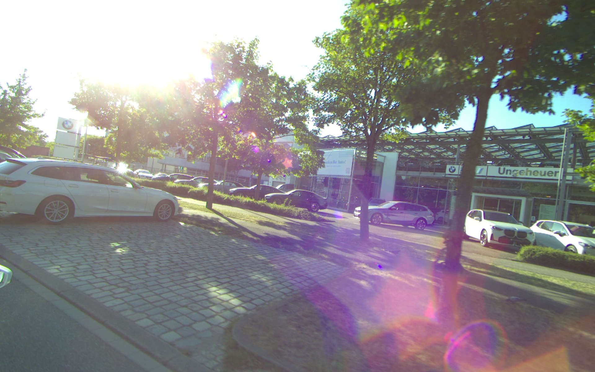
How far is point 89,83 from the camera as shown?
715 inches

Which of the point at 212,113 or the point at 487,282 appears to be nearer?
the point at 487,282

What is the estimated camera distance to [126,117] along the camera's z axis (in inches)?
712

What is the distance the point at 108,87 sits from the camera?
16930 millimetres

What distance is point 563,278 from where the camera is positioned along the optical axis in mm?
8721

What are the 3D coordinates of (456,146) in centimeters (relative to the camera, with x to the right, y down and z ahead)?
(1713, -502, 3313)

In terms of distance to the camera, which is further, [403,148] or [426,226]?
[403,148]

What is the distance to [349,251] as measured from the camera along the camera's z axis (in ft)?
27.8

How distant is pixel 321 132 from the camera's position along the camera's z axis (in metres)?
11.3

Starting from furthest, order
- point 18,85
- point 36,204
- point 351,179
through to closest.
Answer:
1. point 18,85
2. point 351,179
3. point 36,204

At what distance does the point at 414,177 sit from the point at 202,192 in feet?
68.5

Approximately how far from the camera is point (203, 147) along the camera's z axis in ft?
46.1

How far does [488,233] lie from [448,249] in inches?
459

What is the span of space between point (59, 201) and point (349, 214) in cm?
2107

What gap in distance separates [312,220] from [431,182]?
18728mm

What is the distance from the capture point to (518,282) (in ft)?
23.9

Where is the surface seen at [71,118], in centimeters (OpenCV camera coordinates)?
(-2554, -816, 3429)

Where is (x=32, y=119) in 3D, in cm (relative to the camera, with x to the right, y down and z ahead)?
(-2805, -754, 3217)

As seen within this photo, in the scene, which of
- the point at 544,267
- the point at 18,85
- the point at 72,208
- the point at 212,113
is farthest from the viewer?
the point at 18,85

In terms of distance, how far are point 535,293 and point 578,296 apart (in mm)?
1099

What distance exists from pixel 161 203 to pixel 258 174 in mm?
8982

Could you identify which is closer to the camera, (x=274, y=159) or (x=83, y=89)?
(x=274, y=159)

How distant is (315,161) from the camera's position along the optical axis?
1691 cm
